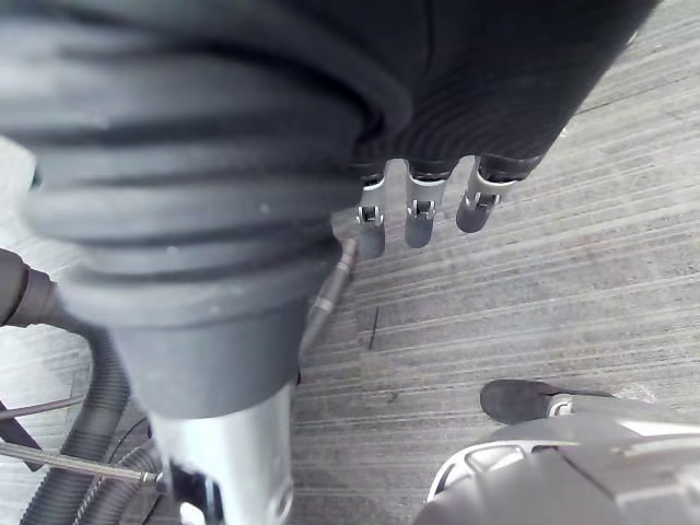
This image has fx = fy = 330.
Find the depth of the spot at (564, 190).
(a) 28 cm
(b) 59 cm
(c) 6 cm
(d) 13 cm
b
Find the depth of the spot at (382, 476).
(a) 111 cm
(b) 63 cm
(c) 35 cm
b
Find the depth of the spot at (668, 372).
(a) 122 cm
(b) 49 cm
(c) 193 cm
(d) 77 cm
b
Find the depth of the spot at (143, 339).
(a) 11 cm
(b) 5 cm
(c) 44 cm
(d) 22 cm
b
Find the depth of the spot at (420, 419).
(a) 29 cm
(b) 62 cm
b
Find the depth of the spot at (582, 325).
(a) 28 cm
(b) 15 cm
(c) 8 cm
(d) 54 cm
d
